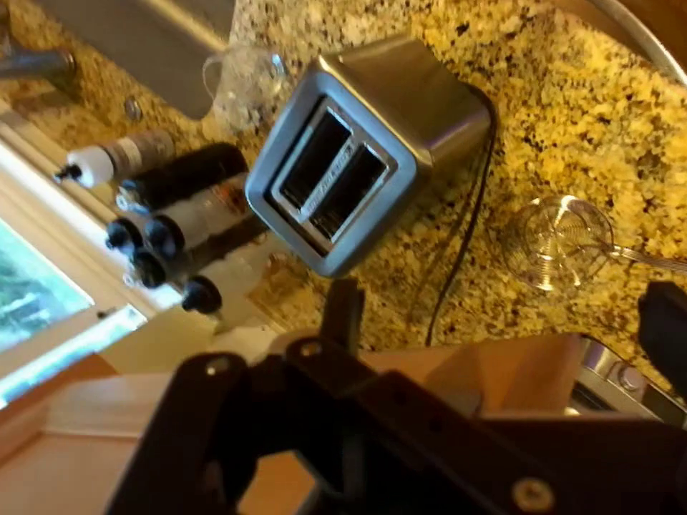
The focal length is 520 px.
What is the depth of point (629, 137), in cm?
63.0
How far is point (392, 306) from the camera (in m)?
0.95
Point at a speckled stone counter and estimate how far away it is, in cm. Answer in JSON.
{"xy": [587, 122], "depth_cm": 64.4}
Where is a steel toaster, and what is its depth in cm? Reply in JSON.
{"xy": [379, 122], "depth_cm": 55.6}
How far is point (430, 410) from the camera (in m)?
0.09
